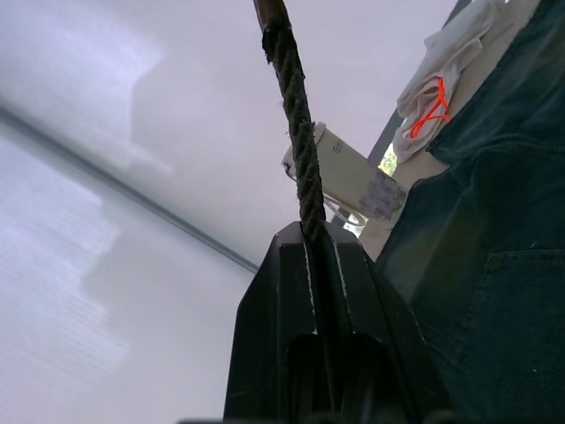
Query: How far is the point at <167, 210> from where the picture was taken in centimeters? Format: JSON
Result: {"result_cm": 76.7}
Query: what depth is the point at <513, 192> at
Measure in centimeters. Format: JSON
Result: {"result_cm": 28.2}
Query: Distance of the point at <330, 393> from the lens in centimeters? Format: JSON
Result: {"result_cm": 6.3}
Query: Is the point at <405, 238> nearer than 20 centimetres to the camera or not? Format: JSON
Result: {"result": false}
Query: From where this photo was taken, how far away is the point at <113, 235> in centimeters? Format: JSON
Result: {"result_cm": 74.2}
